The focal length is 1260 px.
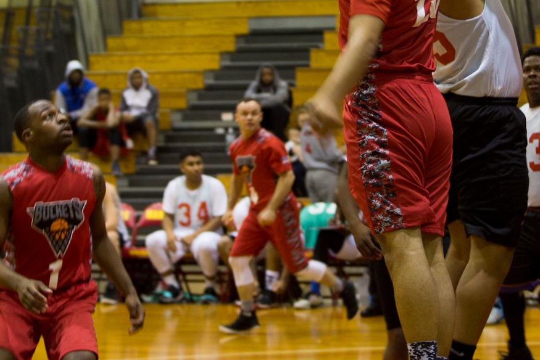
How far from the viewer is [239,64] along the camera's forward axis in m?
16.8

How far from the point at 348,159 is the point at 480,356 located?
13.7ft

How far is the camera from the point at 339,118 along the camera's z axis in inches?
139

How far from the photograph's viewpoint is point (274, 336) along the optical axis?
927 centimetres

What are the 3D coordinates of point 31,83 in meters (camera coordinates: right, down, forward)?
(-3.08, -1.25, 16.40)

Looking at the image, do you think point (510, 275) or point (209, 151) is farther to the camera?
point (209, 151)

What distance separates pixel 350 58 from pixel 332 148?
28.4ft

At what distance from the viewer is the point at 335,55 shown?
16.2 meters

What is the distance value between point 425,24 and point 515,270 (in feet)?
9.55

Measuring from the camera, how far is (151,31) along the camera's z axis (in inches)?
700

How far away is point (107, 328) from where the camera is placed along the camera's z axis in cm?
990

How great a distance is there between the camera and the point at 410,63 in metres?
4.20

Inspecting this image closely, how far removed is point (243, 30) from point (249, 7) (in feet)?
2.03

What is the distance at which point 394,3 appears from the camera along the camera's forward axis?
4067 millimetres

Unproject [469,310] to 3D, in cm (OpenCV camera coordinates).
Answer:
(79, 52, 502)

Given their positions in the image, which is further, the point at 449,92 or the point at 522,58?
the point at 522,58

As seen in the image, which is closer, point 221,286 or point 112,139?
point 221,286

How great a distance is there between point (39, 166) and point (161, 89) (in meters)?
11.9

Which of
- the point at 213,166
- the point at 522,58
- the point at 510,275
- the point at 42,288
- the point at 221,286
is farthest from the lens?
the point at 213,166

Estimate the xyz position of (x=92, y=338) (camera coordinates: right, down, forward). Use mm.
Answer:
(-626, 556, 4535)

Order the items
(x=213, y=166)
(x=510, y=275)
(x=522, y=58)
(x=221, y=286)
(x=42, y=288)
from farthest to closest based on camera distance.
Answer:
(x=213, y=166), (x=221, y=286), (x=522, y=58), (x=510, y=275), (x=42, y=288)

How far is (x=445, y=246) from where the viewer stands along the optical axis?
5833 millimetres

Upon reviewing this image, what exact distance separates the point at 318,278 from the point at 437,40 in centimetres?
563
